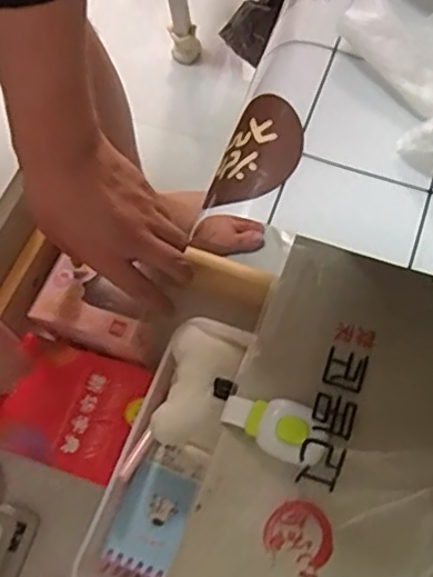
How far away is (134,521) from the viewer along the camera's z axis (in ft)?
1.759

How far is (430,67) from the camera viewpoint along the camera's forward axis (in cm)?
22.2

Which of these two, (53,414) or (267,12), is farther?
(53,414)

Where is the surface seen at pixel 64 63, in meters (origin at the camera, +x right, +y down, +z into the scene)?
(-0.103, -0.154, 0.437)

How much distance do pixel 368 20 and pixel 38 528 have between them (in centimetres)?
50.8

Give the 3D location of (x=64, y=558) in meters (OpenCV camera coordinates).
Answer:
(-0.122, 0.219, 0.568)

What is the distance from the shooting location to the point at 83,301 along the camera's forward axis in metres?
0.580

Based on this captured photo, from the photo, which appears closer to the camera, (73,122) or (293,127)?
(293,127)

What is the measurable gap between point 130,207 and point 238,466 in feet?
0.687

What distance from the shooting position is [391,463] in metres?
0.460

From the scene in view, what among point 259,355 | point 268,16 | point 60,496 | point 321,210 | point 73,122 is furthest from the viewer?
point 60,496

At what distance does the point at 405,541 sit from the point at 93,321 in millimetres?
301

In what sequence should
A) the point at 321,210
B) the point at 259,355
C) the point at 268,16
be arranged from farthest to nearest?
1. the point at 259,355
2. the point at 268,16
3. the point at 321,210

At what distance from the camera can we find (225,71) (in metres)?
1.301

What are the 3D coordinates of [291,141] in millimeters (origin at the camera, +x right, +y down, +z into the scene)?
(27, -52, 223)

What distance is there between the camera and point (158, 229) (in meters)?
0.526

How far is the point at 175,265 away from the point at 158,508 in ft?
0.633

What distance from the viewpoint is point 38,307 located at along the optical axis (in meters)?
0.594

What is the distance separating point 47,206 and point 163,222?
92 millimetres

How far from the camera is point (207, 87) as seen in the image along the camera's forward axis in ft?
4.220

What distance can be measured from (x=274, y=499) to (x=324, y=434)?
54 mm

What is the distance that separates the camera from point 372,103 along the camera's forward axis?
0.747 ft
